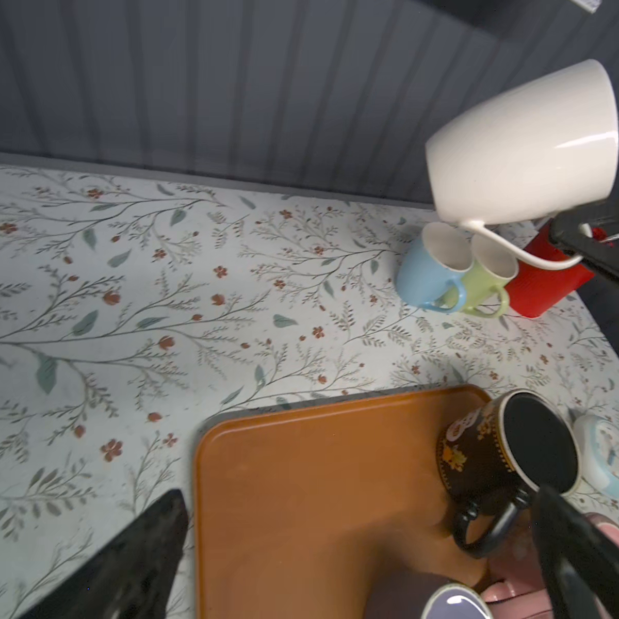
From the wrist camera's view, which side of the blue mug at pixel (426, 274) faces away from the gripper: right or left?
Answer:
right
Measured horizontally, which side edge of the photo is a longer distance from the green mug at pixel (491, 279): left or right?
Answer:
left
